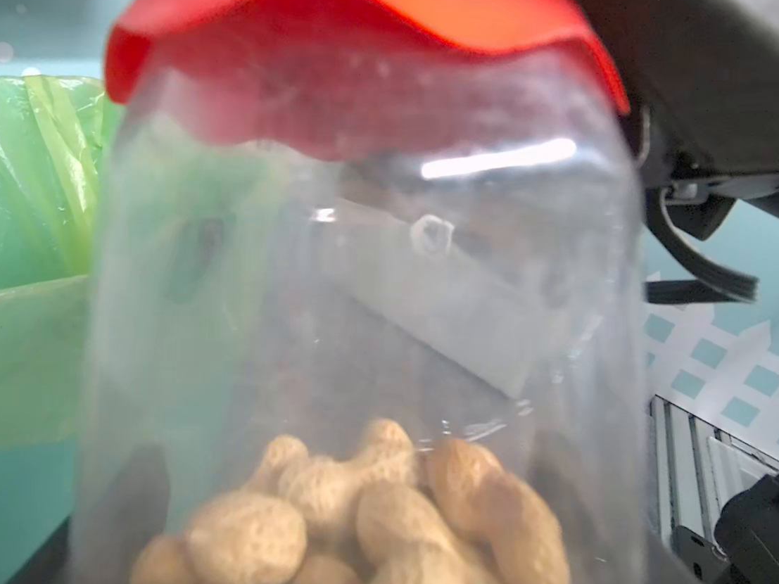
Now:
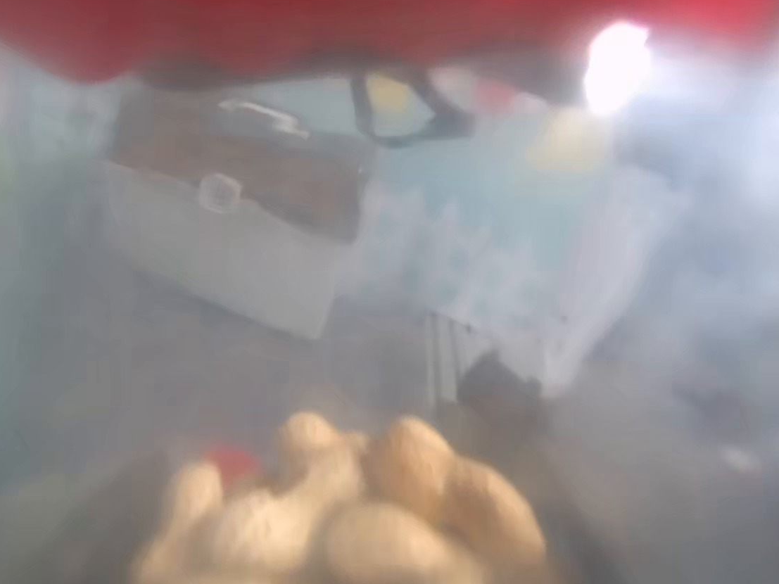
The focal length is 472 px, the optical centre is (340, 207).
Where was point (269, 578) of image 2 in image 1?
moved
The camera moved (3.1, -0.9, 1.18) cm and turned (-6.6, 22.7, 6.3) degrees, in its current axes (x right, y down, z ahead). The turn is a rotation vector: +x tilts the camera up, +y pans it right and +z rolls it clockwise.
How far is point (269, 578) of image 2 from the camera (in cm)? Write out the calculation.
Same point in image 1: it moved, so can't triangulate
Estimated depth ≈ 6.9 cm
